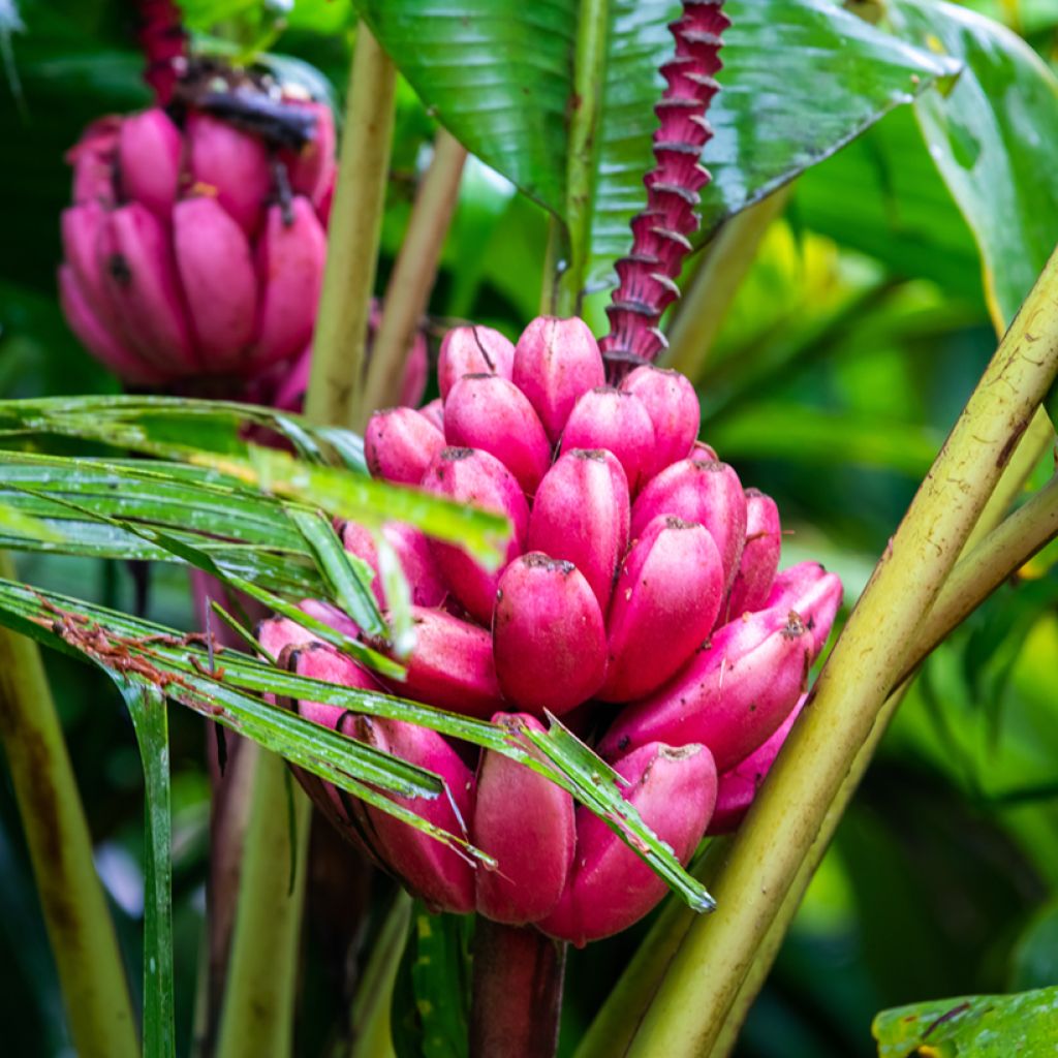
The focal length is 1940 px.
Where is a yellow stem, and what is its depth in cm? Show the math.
Pixel: (413, 273)
Endpoints: (365, 416), (454, 137)
Apparent span = sqrt((454 - 365)^2 + (416 - 137)^2) = 293 px
Physical span: about 15.1 cm
Distance = focal length * physical span / apparent span = 1940 * 15.1 / 293 = 100.0 cm
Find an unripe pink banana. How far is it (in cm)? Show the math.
Pixel: (522, 836)
Endpoints: (514, 715), (526, 921)
Apparent span = sqrt((526 - 514)^2 + (921 - 715)^2) = 206 px
Physical span: about 7.0 cm
Distance = focal length * physical span / apparent span = 1940 * 7.0 / 206 = 65.9 cm
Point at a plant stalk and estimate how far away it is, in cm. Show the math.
Pixel: (353, 240)
Endpoints: (335, 425), (366, 25)
Apparent span = sqrt((366 - 335)^2 + (425 - 25)^2) = 401 px
Physical span: about 18.8 cm
Distance = focal length * physical span / apparent span = 1940 * 18.8 / 401 = 91.0 cm
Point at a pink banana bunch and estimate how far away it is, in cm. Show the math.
Pixel: (574, 626)
Endpoints: (566, 935), (583, 325)
Apparent span = sqrt((583 - 566)^2 + (935 - 325)^2) = 610 px
Physical span: about 21.4 cm
Distance = focal length * physical span / apparent span = 1940 * 21.4 / 610 = 68.1 cm
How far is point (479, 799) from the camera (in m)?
0.66
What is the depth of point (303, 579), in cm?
70.6
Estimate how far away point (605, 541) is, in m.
0.68
